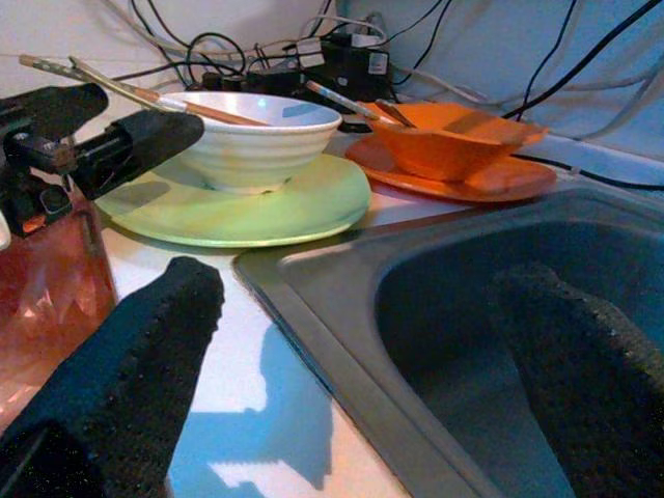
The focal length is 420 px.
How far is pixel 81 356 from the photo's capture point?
0.064 meters

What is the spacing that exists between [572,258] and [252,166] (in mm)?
310

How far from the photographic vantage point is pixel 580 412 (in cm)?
7.2

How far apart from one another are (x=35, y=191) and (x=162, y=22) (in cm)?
64.5

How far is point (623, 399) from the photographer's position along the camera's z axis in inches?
2.52

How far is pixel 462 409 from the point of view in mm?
382

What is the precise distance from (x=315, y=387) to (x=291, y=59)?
0.703m

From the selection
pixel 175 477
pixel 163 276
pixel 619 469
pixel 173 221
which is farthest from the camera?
pixel 173 221

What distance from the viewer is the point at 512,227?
0.365 metres

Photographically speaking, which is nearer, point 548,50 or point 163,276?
point 163,276

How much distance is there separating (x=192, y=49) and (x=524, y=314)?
2.653ft

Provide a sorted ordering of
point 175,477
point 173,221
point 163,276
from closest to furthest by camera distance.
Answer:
point 163,276
point 175,477
point 173,221

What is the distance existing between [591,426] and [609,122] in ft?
1.728

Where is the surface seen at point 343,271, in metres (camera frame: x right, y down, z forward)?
(0.008, 0.016, 0.266)

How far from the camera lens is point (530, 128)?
0.439m

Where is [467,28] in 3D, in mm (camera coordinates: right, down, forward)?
(202, -321, 611)

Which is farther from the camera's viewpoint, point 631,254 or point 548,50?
point 548,50

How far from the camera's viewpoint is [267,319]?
8.58 inches

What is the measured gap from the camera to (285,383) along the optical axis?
0.590ft

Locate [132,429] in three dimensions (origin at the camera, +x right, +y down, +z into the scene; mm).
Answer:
(-30, 28, 63)

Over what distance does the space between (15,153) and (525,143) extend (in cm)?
38.1

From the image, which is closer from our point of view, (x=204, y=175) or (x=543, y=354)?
(x=543, y=354)

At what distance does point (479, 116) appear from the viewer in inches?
19.63
